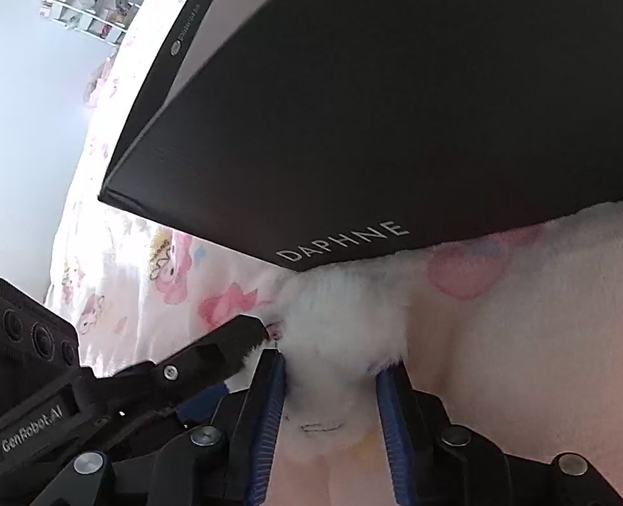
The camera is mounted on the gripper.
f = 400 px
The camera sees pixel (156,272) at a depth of 33 centimeters.
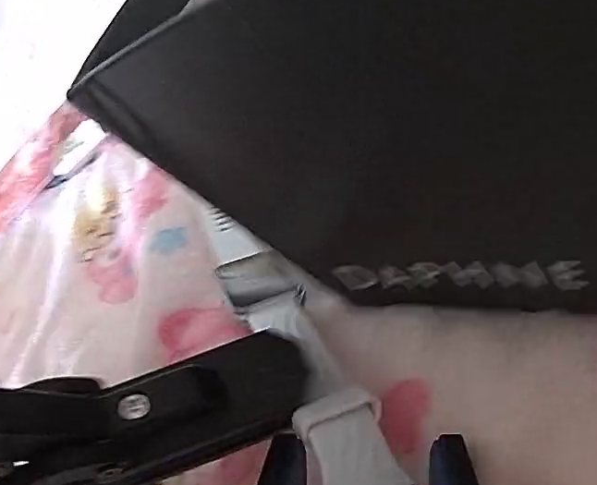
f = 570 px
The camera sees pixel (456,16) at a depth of 6 centimeters.
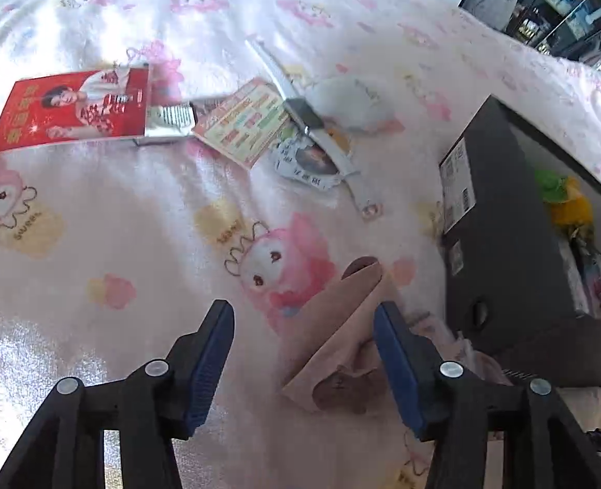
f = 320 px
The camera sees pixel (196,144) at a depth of 23 centimeters.
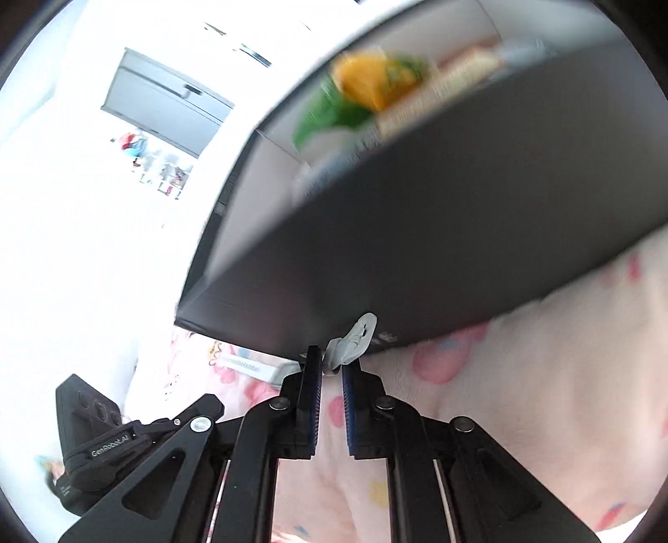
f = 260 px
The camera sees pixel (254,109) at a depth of 71 centimeters.
